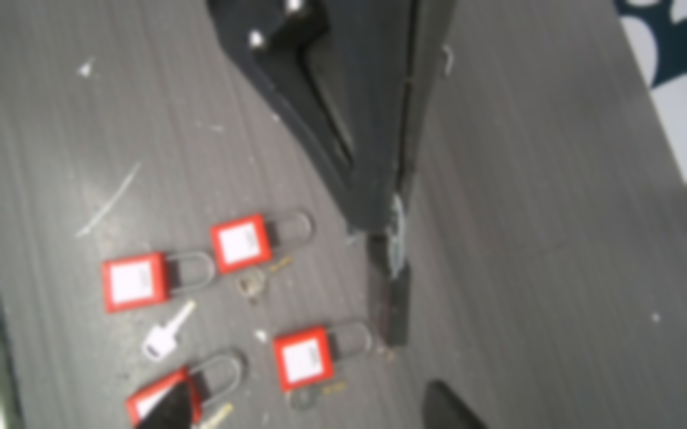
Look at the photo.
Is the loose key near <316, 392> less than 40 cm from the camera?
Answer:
Yes
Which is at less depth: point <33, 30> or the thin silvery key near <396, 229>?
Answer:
The thin silvery key near <396, 229>
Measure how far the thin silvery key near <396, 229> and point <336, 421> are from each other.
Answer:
24.9 cm
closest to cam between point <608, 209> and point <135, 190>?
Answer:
Point <135, 190>
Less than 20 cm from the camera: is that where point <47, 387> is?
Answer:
No
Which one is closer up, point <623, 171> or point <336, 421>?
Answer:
Point <336, 421>
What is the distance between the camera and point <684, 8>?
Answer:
40.7 cm
